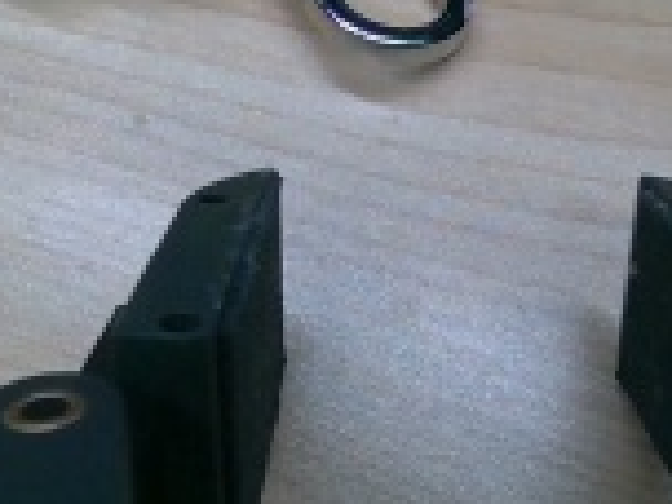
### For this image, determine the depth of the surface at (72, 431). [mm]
About 65mm.

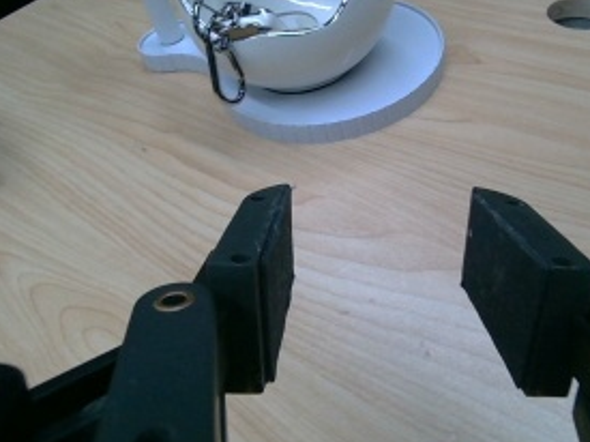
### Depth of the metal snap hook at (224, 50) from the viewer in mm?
About 263mm.

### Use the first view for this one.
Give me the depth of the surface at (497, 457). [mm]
About 106mm.

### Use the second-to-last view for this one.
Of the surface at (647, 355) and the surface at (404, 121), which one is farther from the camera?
The surface at (404, 121).

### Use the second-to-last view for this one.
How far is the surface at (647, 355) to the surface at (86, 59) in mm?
About 85mm.

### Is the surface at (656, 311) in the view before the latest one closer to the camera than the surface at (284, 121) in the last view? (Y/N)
Y.

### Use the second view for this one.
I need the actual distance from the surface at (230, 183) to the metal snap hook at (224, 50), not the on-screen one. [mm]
About 78mm.

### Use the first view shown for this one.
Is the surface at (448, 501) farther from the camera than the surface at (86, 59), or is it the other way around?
The surface at (86, 59).

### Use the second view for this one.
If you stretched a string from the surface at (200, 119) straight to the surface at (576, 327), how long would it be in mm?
About 308mm.

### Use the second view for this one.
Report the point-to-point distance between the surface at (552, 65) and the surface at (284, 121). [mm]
About 186mm.

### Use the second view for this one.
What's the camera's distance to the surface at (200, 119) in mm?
About 343mm.

